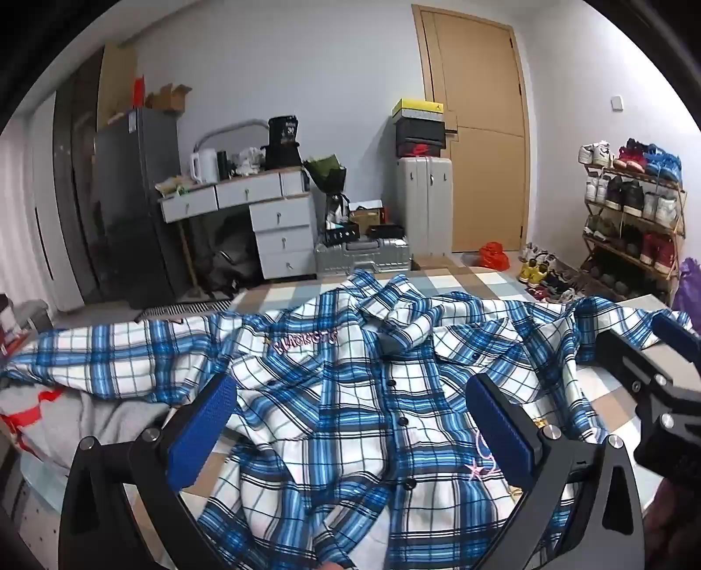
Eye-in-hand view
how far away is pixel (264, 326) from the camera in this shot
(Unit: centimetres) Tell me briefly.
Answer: Pixel (264, 326) lies at roughly 40.9cm from the camera.
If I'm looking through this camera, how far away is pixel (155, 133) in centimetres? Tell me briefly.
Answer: The camera's distance to pixel (155, 133) comes out to 115.4cm.
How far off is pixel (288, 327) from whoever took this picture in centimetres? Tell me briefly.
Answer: The depth at pixel (288, 327) is 40.7cm.
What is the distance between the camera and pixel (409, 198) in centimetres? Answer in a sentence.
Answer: Relative to the camera, pixel (409, 198) sits at a depth of 133.3cm.
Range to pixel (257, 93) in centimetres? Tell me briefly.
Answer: The depth of pixel (257, 93) is 136.7cm.
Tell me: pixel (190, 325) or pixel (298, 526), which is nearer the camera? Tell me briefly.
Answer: Depth-wise, of pixel (190, 325) and pixel (298, 526), the nearer is pixel (298, 526).
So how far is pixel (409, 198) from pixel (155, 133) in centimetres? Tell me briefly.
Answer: Pixel (155, 133) lies at a distance from pixel (409, 198) of about 168.6cm.
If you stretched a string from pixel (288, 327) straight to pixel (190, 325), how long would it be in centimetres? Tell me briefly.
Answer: The estimated distance from pixel (190, 325) to pixel (288, 327) is 15.1cm.
